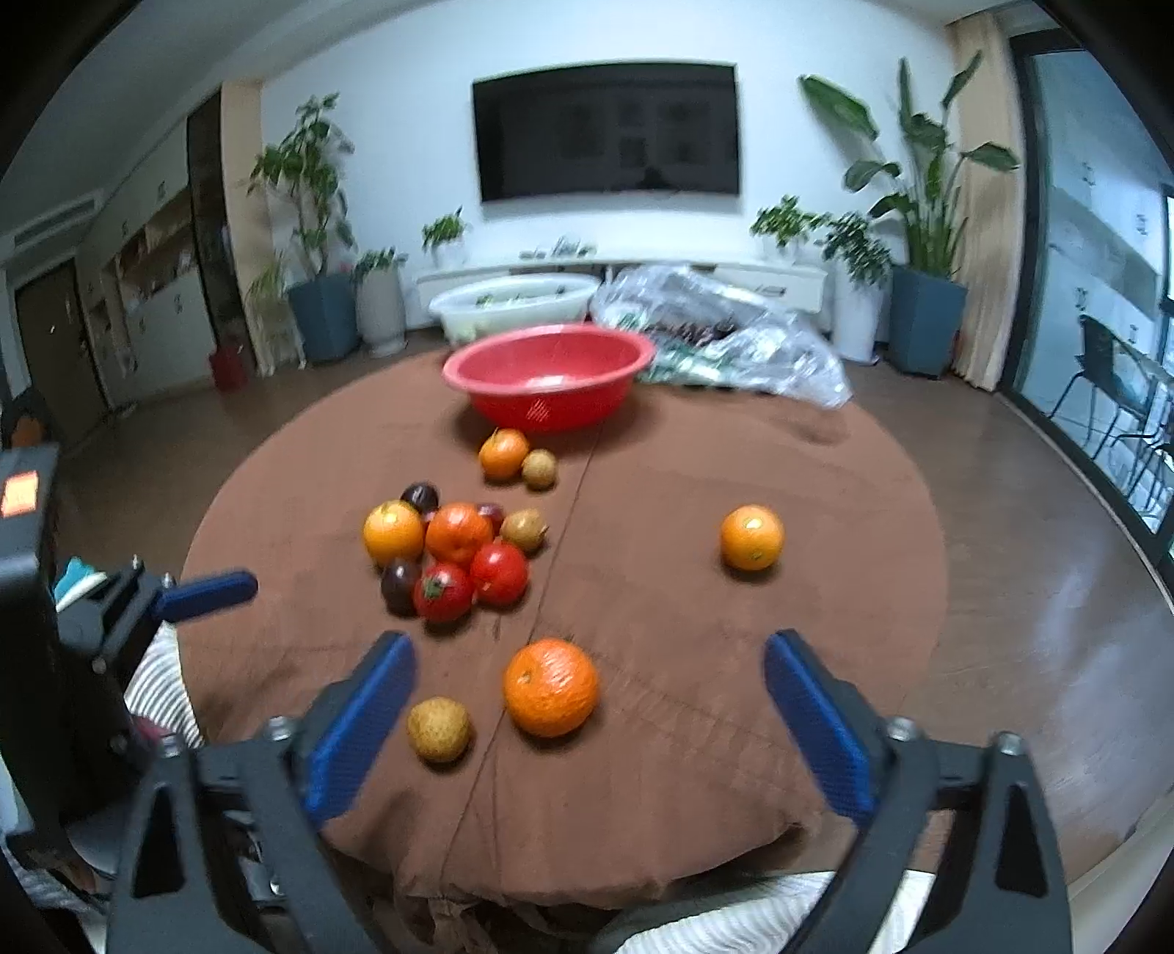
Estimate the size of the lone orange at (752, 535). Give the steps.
Real size ≈ 3.9 cm
Endpoints: (752, 504), (752, 574)
Size in the image = 574 - 504 = 70 px
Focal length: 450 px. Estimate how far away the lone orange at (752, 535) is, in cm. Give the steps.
Depth = focal length × real size / size in the image = 450 × 3.9 / 70 = 25.1 cm
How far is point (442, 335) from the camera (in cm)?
248.8
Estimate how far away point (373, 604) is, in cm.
24.0
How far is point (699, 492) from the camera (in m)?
0.312
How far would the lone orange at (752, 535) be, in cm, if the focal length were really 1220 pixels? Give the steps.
Depth = focal length × real size / size in the image = 1220 × 3.9 / 70 = 68.0 cm
